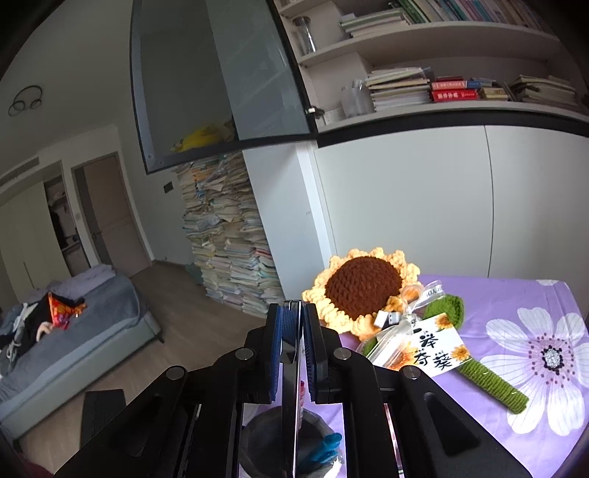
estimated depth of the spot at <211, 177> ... 1081 mm
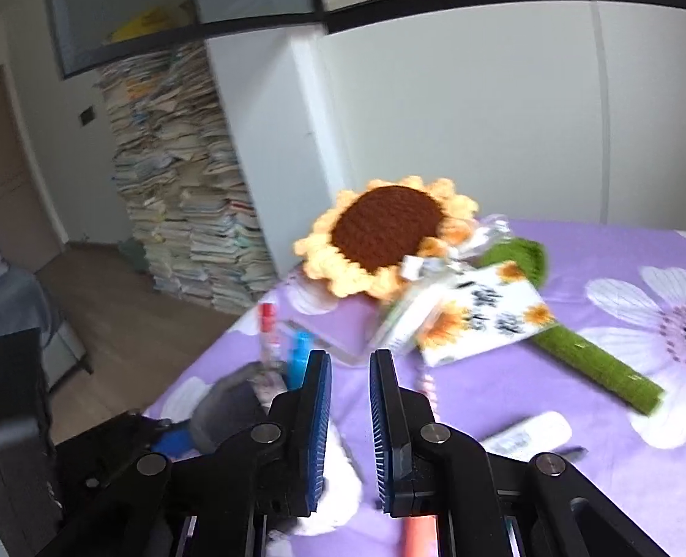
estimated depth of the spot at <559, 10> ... 408 mm
